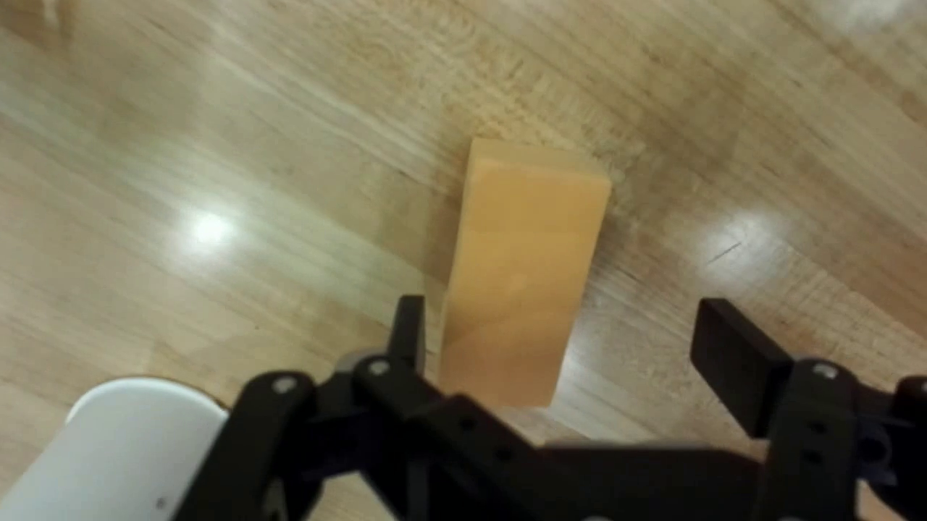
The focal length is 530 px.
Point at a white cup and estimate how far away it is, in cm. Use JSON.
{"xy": [111, 472], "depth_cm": 17.2}
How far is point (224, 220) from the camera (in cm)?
18.0
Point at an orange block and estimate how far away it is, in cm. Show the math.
Location: (539, 189)
Edges: (453, 266), (583, 288)
Apparent span = √((583 − 453)² + (288 − 266)²) = 132 px
Physical span ≈ 3.7 cm
Depth = focal length × physical span / apparent span = 530 × 3.7 / 132 = 14.9 cm
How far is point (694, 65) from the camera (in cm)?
16.8
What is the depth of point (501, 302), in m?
0.149
